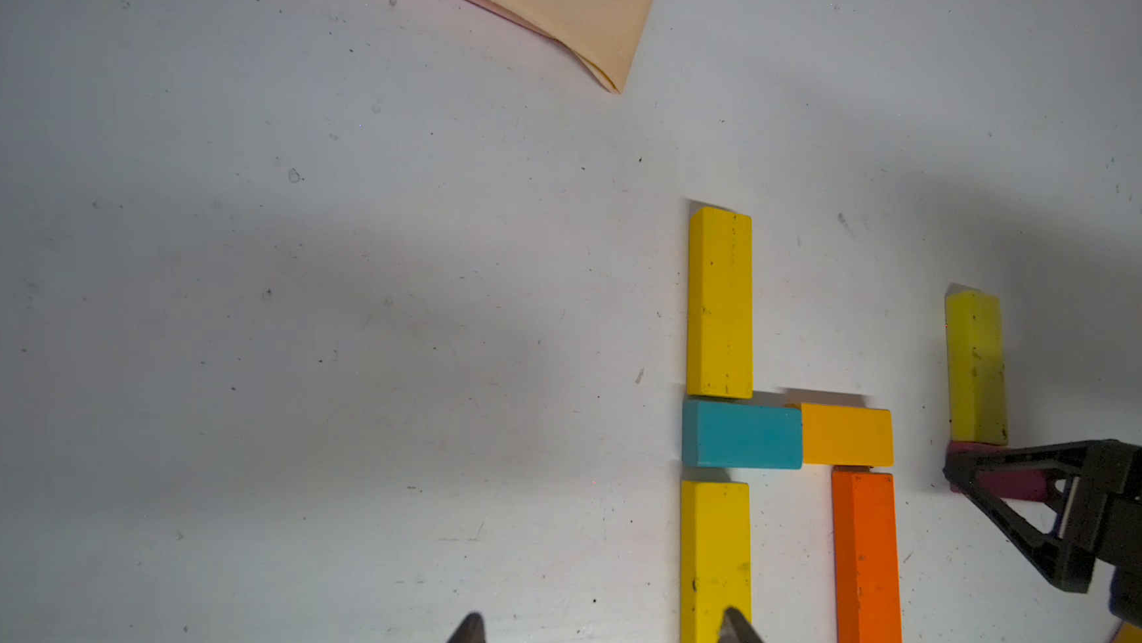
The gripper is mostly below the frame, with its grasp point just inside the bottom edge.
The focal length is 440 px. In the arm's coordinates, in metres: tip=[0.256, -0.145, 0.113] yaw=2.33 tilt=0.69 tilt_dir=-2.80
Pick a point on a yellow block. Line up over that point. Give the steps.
Yellow block: at (713, 506)
Spot straight below the gripper: (521, 542)
Error right in the picture ≈ 0.085 m
Error up in the picture ≈ 0.013 m
Picture right, in the arm's axes = (cos(yaw), sin(yaw)) = (cos(2.33), sin(2.33)) = (-0.688, 0.725)
Picture up, in the arm's axes = (-sin(yaw), cos(yaw)) = (-0.725, -0.688)
Move = error right · picture right + error up · picture up = 0.085 · (-0.688, 0.725) + 0.013 · (-0.725, -0.688) = (-0.068, 0.053) m
Goal = tip + move = (0.256, -0.145) + (-0.068, 0.053) = (0.188, -0.092) m
Length of the move = √((-0.068)² + 0.053²) = 0.086 m
Lined up before the move (within 0.02 m)? 0.086 ≥ 0.02, so no
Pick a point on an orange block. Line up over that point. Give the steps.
Orange block: at (866, 536)
Spot straight below the gripper: (521, 542)
Error right in the picture ≈ 0.176 m
Error up in the picture ≈ -0.005 m
Picture right, in the arm's axes = (cos(yaw), sin(yaw)) = (cos(2.33), sin(2.33)) = (-0.688, 0.725)
Picture up, in the arm's axes = (-sin(yaw), cos(yaw)) = (-0.725, -0.688)
Move = error right · picture right + error up · picture up = 0.176 · (-0.688, 0.725) + (-0.005) · (-0.725, -0.688) = (-0.117, 0.131) m
Goal = tip + move = (0.256, -0.145) + (-0.117, 0.131) = (0.139, -0.014) m
Length of the move = √((-0.117)² + 0.131²) = 0.176 m
Lined up before the move (within 0.02 m)? 0.176 ≥ 0.02, so no
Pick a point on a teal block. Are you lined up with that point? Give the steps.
Teal block: at (734, 435)
Spot straight below the gripper: (521, 542)
Error right in the picture ≈ 0.098 m
Error up in the picture ≈ 0.044 m
Picture right, in the arm's axes = (cos(yaw), sin(yaw)) = (cos(2.33), sin(2.33)) = (-0.688, 0.725)
Picture up, in the arm's axes = (-sin(yaw), cos(yaw)) = (-0.725, -0.688)
Move = error right · picture right + error up · picture up = 0.098 · (-0.688, 0.725) + 0.044 · (-0.725, -0.688) = (-0.099, 0.041) m
Goal = tip + move = (0.256, -0.145) + (-0.099, 0.041) = (0.157, -0.104) m
Length of the move = √((-0.099)² + 0.041²) = 0.107 m
Lined up (within 0.02 m)? 0.107 ≥ 0.02, so no
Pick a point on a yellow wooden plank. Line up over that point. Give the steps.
Yellow wooden plank: at (975, 328)
Spot straight below the gripper: (521, 542)
Error right in the picture ≈ 0.274 m
Error up in the picture ≈ 0.106 m
Picture right, in the arm's axes = (cos(yaw), sin(yaw)) = (cos(2.33), sin(2.33)) = (-0.688, 0.725)
Picture up, in the arm's axes = (-sin(yaw), cos(yaw)) = (-0.725, -0.688)
Move = error right · picture right + error up · picture up = 0.274 · (-0.688, 0.725) + 0.106 · (-0.725, -0.688) = (-0.265, 0.126) m
Goal = tip + move = (0.256, -0.145) + (-0.265, 0.126) = (-0.009, -0.019) m
Length of the move = √((-0.265)² + 0.126²) = 0.293 m
Lined up before the move (within 0.02 m)? 0.293 ≥ 0.02, so no
